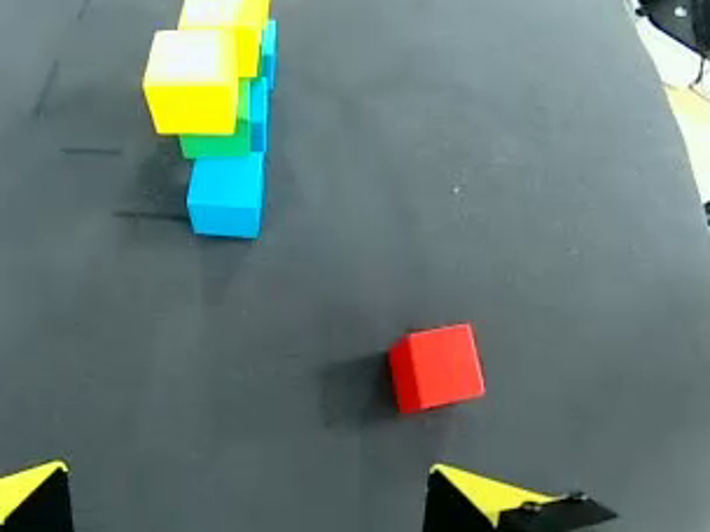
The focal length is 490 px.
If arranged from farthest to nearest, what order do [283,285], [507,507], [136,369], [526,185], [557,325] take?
[526,185] → [557,325] → [283,285] → [136,369] → [507,507]

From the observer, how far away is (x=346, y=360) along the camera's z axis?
218 millimetres

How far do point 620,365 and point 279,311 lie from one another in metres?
0.19

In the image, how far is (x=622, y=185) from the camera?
295 millimetres

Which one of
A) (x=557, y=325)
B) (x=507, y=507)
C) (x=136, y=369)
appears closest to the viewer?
(x=507, y=507)

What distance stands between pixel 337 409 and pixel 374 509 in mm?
48

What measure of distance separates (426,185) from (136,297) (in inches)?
6.22

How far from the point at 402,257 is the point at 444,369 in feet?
0.22

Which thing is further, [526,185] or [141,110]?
[526,185]

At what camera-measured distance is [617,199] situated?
28.9 centimetres

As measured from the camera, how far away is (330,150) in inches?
10.10

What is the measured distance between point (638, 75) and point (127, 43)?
1.311 ft

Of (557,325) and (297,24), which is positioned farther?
(297,24)

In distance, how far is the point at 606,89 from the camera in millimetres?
330

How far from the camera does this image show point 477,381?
7.74 inches

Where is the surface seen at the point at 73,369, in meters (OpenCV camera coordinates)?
(-0.125, 0.047, 0.191)

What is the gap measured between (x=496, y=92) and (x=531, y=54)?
0.06 meters

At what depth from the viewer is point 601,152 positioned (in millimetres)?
301

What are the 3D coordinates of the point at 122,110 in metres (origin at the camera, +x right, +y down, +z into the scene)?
(-0.126, -0.090, 0.244)

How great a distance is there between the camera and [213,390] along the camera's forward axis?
7.95 inches

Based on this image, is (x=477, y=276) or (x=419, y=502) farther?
(x=477, y=276)

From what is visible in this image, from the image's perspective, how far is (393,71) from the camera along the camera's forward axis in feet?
0.94

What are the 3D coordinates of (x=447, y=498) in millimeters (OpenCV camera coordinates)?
(21, 48, 94)
